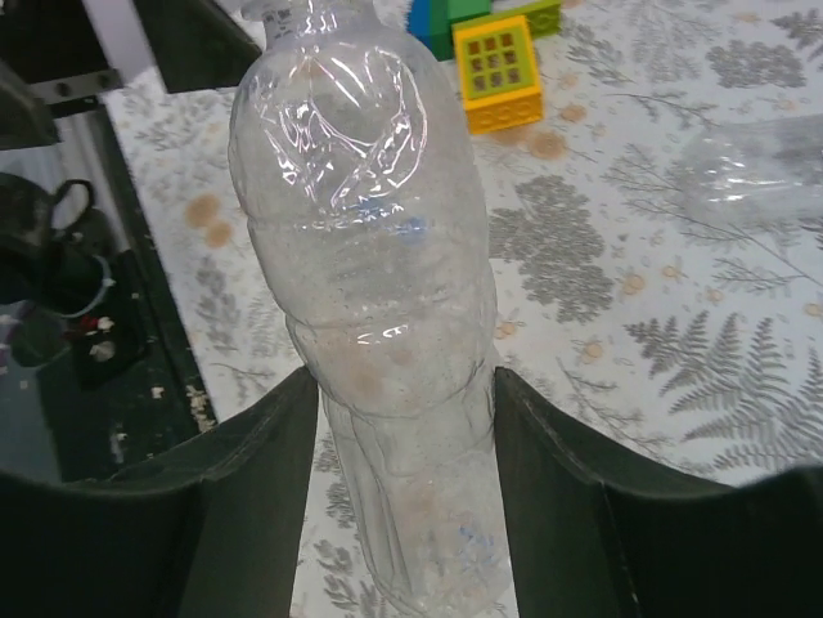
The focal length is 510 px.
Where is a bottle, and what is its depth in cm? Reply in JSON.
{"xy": [355, 177], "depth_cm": 11.0}
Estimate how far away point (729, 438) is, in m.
0.308
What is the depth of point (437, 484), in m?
0.136
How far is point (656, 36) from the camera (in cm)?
43.8
